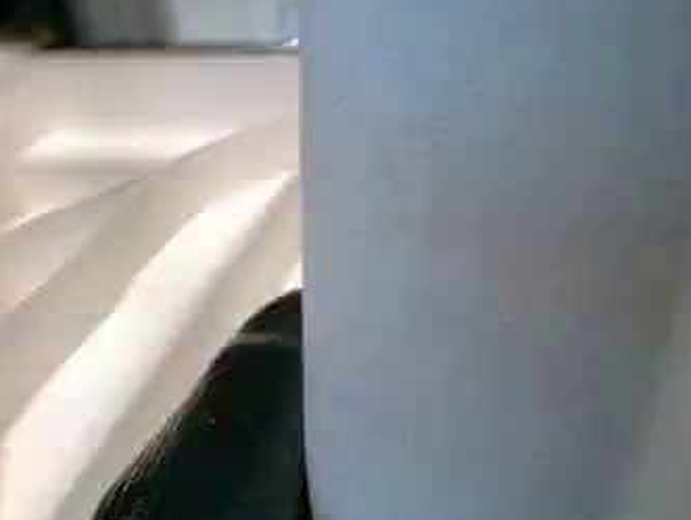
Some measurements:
For this image, determine the depth of the leg at (600, 203). Around 0.049 meters.
Which of the surface at (243, 289) and the surface at (264, 464) is at the greater distance from the camera? The surface at (243, 289), I'd say.
The surface at (297, 479) and the surface at (272, 180): which is further from the camera? The surface at (272, 180) is deeper.
How far apart, point to point, are the surface at (297, 479) and the leg at (600, 203)? About 0.034 meters apart.
